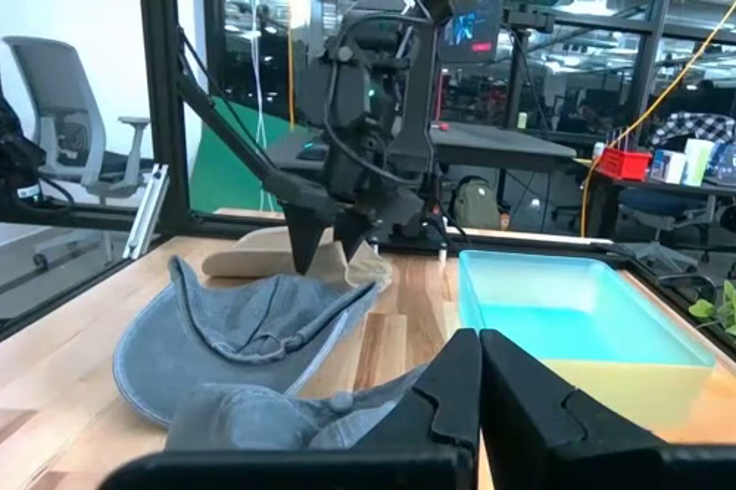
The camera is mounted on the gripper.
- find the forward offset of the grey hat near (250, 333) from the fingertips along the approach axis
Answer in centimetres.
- around 29.6 cm
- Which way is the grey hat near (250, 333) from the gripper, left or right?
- left
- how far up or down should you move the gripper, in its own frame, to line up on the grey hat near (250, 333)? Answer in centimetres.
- down: 15.8 cm
